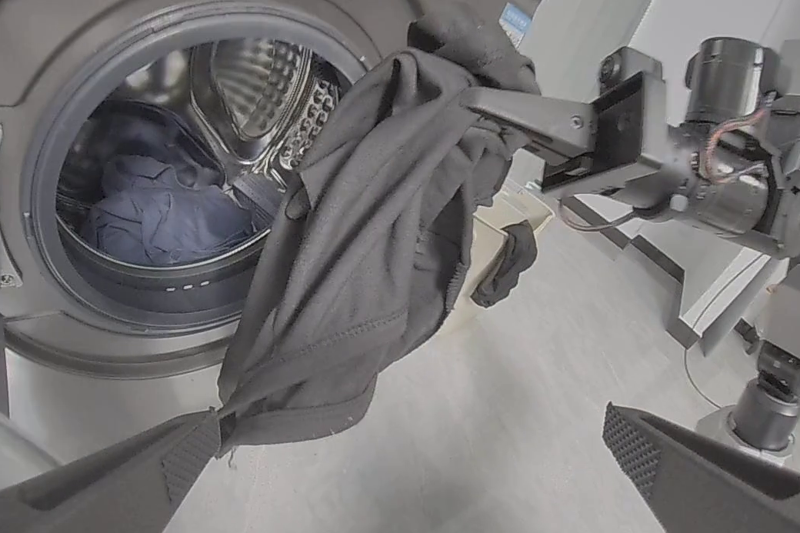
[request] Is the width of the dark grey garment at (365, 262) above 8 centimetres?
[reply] yes
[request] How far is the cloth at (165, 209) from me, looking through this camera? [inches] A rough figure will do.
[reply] The depth is 18 inches.
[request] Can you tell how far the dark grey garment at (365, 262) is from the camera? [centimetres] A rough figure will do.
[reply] I'd estimate 20 centimetres.
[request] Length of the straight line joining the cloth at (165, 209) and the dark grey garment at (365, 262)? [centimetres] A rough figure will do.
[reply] Around 37 centimetres.
